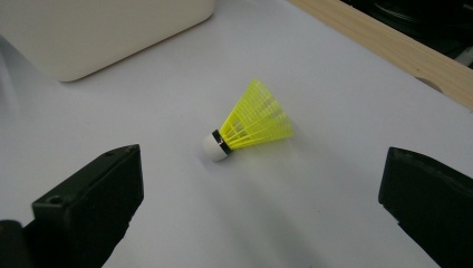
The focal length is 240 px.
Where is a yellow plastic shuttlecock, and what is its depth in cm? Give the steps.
Pixel: (257, 124)
Edges: (207, 151), (278, 103)
Size in the image = √((278 - 207)² + (151 - 103)²) = 86 px
Real size ≈ 7.7 cm
Depth = focal length × real size / size in the image = 240 × 7.7 / 86 = 21.5 cm
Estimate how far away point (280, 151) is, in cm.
24.0
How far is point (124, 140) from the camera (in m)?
0.255
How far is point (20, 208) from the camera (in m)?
0.221
